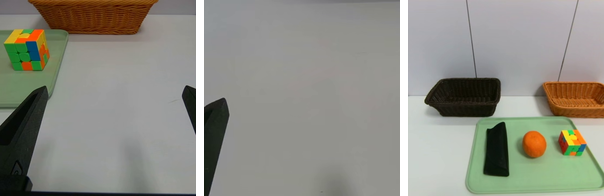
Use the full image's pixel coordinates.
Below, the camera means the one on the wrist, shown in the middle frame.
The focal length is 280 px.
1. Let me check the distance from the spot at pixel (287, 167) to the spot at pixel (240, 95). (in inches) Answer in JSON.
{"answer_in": 3.8}
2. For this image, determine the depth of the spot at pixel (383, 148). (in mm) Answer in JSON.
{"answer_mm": 214}
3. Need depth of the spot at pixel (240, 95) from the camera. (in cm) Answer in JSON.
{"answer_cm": 27.1}
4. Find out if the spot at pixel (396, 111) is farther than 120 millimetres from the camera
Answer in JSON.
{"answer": true}
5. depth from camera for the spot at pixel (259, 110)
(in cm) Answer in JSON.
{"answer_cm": 25.4}
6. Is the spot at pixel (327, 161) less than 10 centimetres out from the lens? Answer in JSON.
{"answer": false}
